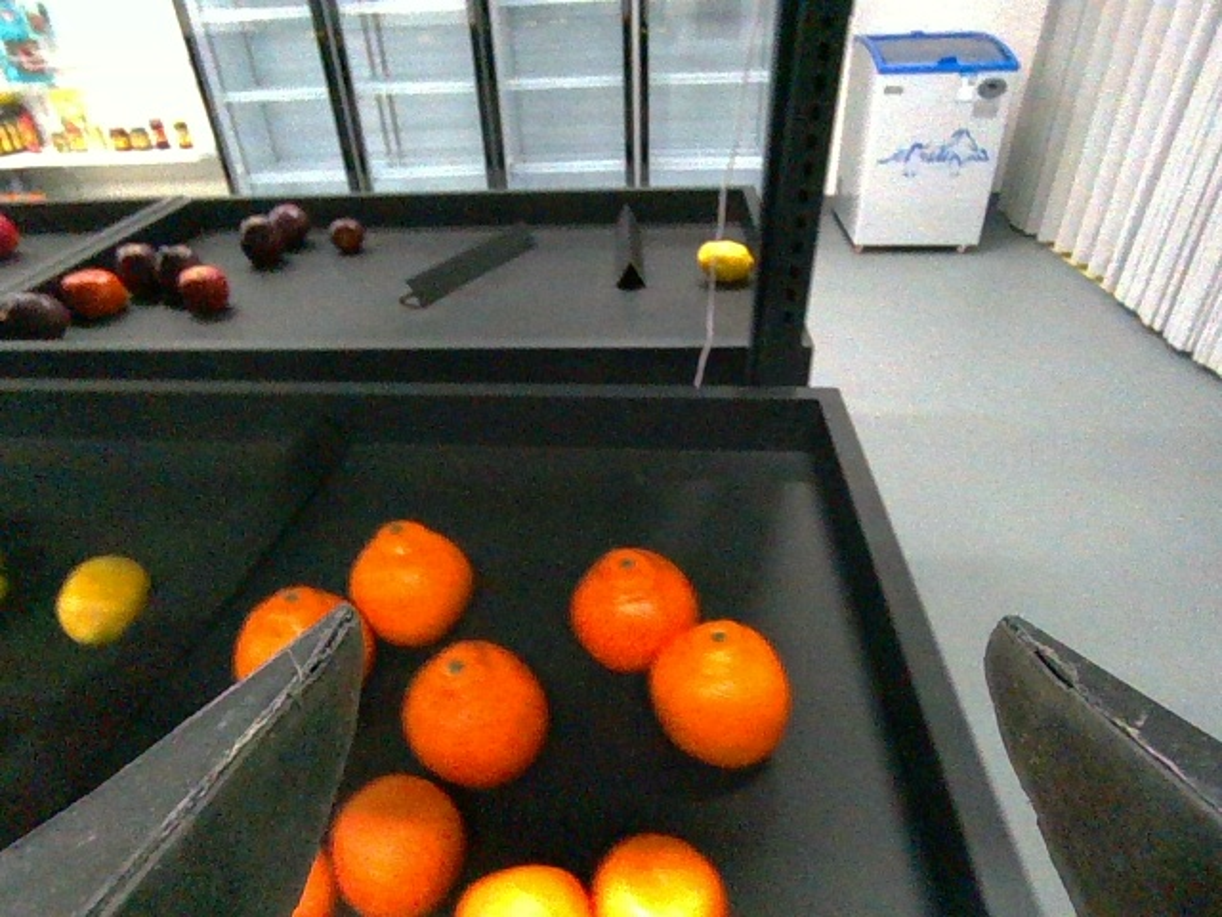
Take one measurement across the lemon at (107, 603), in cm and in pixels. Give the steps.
Real size ≈ 6.7 cm
Endpoints: (72, 571), (129, 624)
Size in the image = √((129 - 72)² + (624 - 571)²) = 78 px
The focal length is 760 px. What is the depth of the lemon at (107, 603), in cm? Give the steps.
Distance from the camera = focal length × real size / size in the image = 760 × 6.7 / 78 = 65.3 cm
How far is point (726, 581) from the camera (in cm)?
66.7
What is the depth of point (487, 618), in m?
0.633
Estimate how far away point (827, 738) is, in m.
0.519
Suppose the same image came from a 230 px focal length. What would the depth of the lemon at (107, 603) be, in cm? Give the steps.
Distance from the camera = focal length × real size / size in the image = 230 × 6.7 / 78 = 19.8 cm
